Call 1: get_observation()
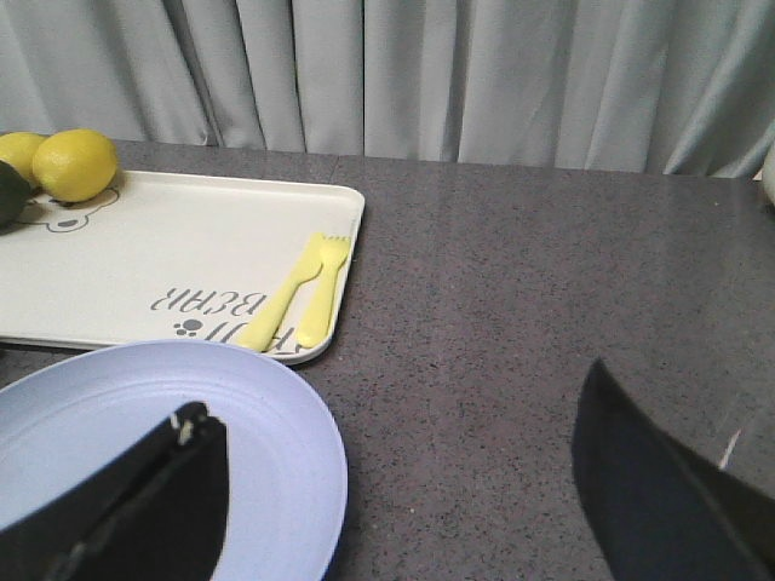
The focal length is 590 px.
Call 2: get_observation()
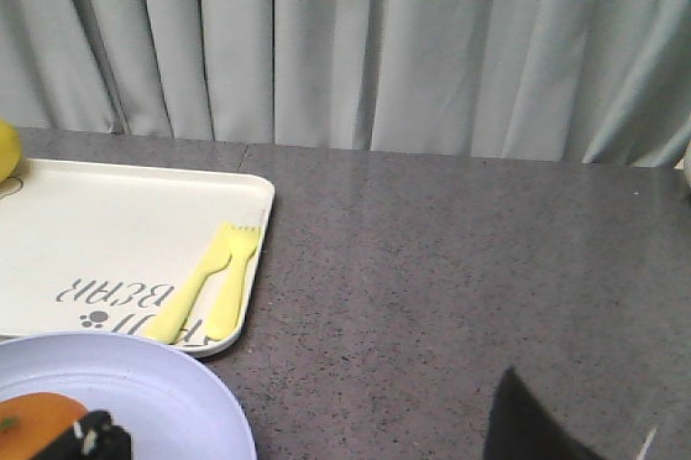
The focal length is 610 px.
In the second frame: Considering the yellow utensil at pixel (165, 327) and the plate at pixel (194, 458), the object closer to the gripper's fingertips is the plate.
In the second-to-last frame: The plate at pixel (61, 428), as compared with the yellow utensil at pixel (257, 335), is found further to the left in the image.
